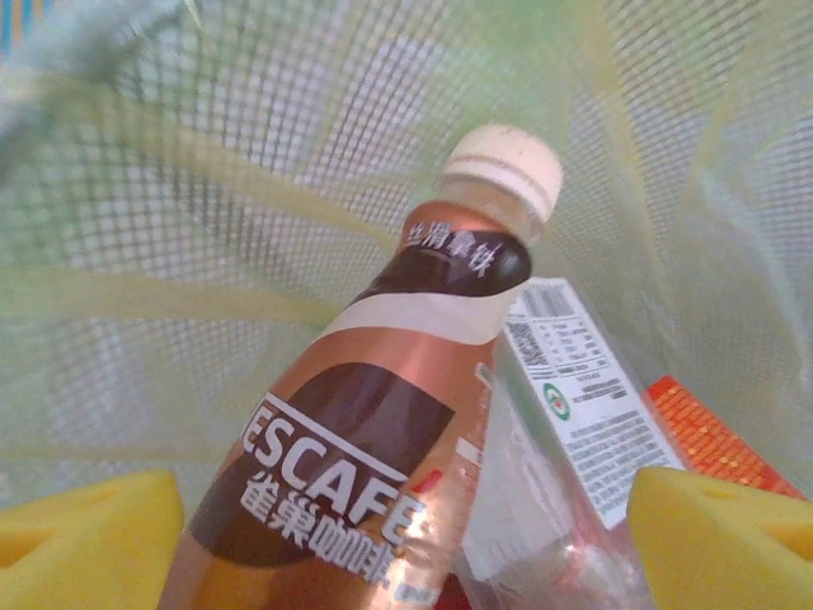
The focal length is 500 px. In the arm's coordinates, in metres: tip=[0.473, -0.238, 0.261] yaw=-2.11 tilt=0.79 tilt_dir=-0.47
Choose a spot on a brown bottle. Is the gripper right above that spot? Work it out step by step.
Brown bottle: at (337, 502)
Where the gripper would land: (405, 494)
Error right in the picture ~ -0.013 m
Error up in the picture ~ -0.002 m
Picture right, in the arm's axes = (cos(yaw), sin(yaw)) = (cos(-2.11), sin(-2.11)) = (-0.513, -0.858)
Picture up, in the arm's axes = (-sin(yaw), cos(yaw)) = (0.858, -0.513)
Move = error right * picture right + error up * picture up = -0.013 * (-0.513, -0.858) + (-0.002) * (0.858, -0.513) = (0.005, 0.012) m
Goal = tip + move = (0.473, -0.238) + (0.005, 0.012) = (0.478, -0.226) m
Length of the move = sqrt(0.005**2 + 0.012**2) = 0.013 m
Lined up (within 0.02 m)? 0.013 < 0.02, so yes
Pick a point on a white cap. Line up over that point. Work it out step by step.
White cap: at (503, 155)
Where the gripper would land: (405, 494)
Error right in the picture ~ 0.027 m
Error up in the picture ~ 0.080 m
Picture right, in the arm's axes = (cos(yaw), sin(yaw)) = (cos(-2.11), sin(-2.11)) = (-0.513, -0.858)
Picture up, in the arm's axes = (-sin(yaw), cos(yaw)) = (0.858, -0.513)
Move = error right * picture right + error up * picture up = 0.027 * (-0.513, -0.858) + 0.080 * (0.858, -0.513) = (0.055, -0.064) m
Goal = tip + move = (0.473, -0.238) + (0.055, -0.064) = (0.528, -0.302) m
Length of the move = sqrt(0.055**2 + (-0.064)**2) = 0.084 m
Lined up already (within 0.02 m)? 0.084 >= 0.02, so no
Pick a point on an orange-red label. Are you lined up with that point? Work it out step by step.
Orange-red label: at (718, 454)
Where the gripper would land: (405, 494)
Error right in the picture ~ 0.113 m
Error up in the picture ~ 0.009 m
Picture right, in the arm's axes = (cos(yaw), sin(yaw)) = (cos(-2.11), sin(-2.11)) = (-0.513, -0.858)
Picture up, in the arm's axes = (-sin(yaw), cos(yaw)) = (0.858, -0.513)
Move = error right * picture right + error up * picture up = 0.113 * (-0.513, -0.858) + 0.009 * (0.858, -0.513) = (-0.050, -0.102) m
Goal = tip + move = (0.473, -0.238) + (-0.050, -0.102) = (0.423, -0.340) m
Length of the move = sqrt((-0.050)**2 + (-0.102)**2) = 0.114 m
Lined up (within 0.02 m)? 0.114 >= 0.02, so no
